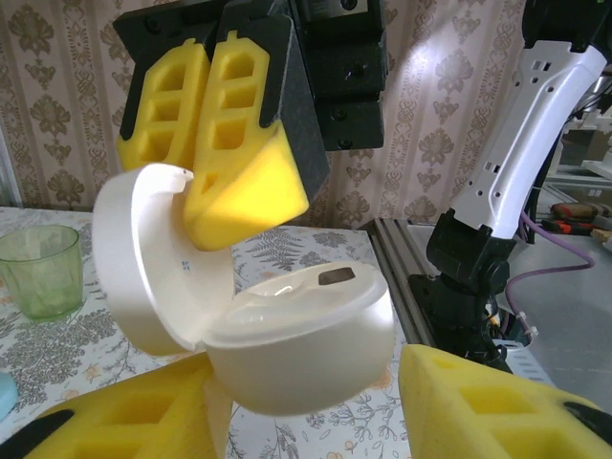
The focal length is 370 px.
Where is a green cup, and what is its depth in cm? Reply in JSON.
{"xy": [41, 263], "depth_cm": 38.7}
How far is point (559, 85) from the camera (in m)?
0.34
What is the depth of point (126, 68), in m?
0.62
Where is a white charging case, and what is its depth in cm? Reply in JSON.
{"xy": [294, 344], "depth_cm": 7.3}
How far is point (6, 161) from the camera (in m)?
0.69
